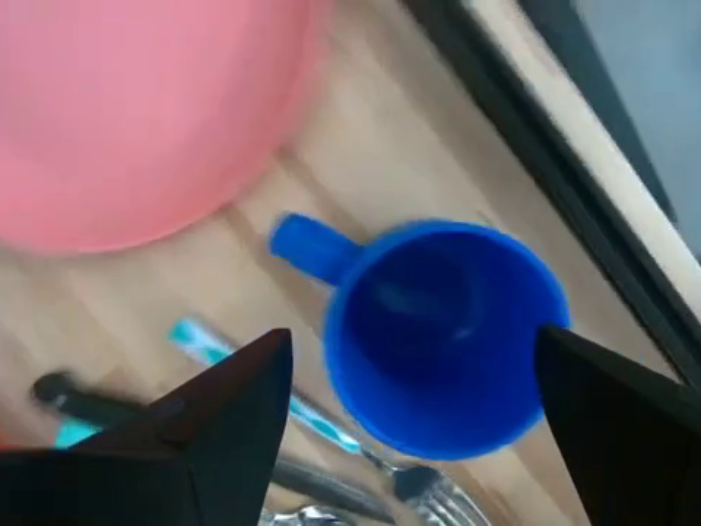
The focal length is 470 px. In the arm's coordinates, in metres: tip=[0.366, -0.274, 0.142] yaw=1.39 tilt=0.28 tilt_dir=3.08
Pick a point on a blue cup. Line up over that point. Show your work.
Blue cup: pixel (440, 336)
Going straight down, the gripper lands at: (397, 276)
Gap right in the picture: about 0.023 m
Gap up in the picture: about -0.032 m
Picture right, in the arm's axes = (cos(yaw), sin(yaw)) = (cos(1.39), sin(1.39)) = (0.180, 0.984)
Picture up, in the arm's axes = (-sin(yaw), cos(yaw)) = (-0.984, 0.180)
Move = gap right * picture right + gap up * picture up = 0.023 * (0.180, 0.984) + (-0.032) * (-0.984, 0.180) = (0.036, 0.017) m
Target = tip + move = (0.366, -0.274) + (0.036, 0.017) = (0.402, -0.257) m
Distance to move = sqrt(0.036^2 + 0.017^2) = 0.040 m
Lined up before the move (within 0.02 m)? 0.040 >= 0.02, so no
